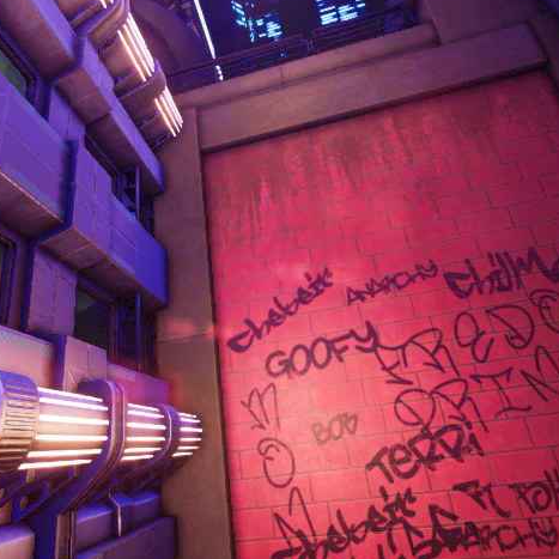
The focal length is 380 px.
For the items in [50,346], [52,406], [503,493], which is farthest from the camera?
[503,493]

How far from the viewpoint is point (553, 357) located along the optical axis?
701 centimetres

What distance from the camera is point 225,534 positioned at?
6.26 m

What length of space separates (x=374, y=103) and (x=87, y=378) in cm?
861

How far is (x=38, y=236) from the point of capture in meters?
4.99

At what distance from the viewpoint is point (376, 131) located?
373 inches

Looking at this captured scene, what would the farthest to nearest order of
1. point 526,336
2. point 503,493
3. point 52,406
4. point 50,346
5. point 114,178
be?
1. point 114,178
2. point 526,336
3. point 503,493
4. point 50,346
5. point 52,406

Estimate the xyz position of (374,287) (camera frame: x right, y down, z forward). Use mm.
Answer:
(1887, 200, 7968)

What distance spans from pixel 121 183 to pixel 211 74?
11374mm

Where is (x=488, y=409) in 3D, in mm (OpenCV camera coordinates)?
(3603, 2289, 6805)

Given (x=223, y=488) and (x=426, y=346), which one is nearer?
(x=223, y=488)

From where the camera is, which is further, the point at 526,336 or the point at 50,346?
the point at 526,336

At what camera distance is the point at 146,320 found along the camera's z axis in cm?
808

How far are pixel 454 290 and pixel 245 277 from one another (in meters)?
4.20

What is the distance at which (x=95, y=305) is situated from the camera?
21.5 ft

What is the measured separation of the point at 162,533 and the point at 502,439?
19.3 ft

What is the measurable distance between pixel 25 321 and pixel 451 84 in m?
9.87

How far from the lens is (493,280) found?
7.69 meters

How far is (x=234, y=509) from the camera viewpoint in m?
6.67

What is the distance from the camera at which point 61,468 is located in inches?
147

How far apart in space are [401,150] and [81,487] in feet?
29.1

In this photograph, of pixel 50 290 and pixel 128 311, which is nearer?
pixel 50 290

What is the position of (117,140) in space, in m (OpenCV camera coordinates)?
(-3.27, -2.76, 7.66)
